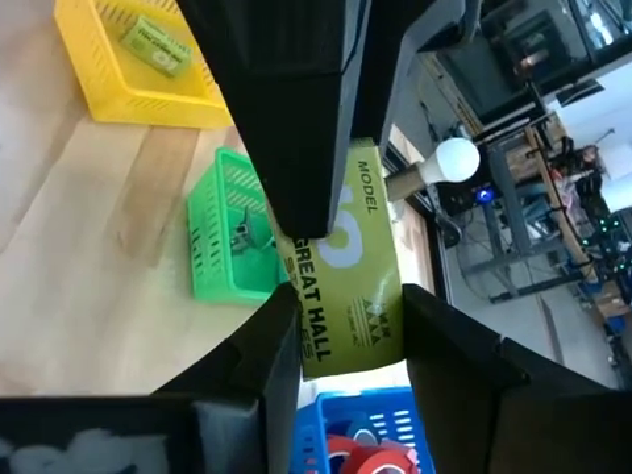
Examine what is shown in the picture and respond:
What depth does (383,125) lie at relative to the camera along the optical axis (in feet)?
0.394

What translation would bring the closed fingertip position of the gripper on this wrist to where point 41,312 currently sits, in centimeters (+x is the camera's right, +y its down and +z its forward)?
(-16.3, 2.4, 12.8)

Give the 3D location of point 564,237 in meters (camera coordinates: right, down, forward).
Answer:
(1.917, 0.005, 3.288)

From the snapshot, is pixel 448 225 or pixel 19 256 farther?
pixel 448 225

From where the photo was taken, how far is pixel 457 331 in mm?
79

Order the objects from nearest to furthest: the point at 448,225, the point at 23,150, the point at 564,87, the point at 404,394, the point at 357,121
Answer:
1. the point at 357,121
2. the point at 23,150
3. the point at 404,394
4. the point at 448,225
5. the point at 564,87

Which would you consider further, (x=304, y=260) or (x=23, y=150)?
(x=23, y=150)

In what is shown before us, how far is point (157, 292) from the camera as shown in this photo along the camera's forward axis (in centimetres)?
29.7

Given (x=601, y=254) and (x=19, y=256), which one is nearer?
(x=19, y=256)

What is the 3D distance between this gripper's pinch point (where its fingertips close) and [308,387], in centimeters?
29.4

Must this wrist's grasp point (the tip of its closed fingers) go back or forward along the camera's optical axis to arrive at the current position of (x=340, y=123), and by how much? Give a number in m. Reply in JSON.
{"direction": "back", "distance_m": 0.021}

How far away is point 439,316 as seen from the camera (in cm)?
8.6

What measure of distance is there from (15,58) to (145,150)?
0.098m

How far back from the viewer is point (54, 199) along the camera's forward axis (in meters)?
0.265

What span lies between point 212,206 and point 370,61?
0.698ft

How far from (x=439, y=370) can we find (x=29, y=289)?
23.9cm

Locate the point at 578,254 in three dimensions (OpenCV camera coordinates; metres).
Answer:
(2.019, 0.136, 3.267)

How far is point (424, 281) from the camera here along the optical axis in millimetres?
668

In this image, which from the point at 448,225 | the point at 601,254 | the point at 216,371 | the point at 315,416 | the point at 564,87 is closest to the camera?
the point at 216,371

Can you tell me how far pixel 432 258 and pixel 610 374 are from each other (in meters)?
5.321

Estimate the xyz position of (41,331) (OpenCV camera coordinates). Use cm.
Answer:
(-14.9, 5.1, 23.3)

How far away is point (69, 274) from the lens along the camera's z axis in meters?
0.255

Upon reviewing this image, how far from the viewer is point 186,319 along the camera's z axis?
0.308 meters

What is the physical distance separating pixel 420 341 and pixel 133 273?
0.807ft

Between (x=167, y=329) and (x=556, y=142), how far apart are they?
4284mm

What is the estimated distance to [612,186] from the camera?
385.4 centimetres

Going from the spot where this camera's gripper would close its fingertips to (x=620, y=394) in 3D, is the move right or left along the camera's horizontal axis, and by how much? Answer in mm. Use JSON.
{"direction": "right", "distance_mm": 19}
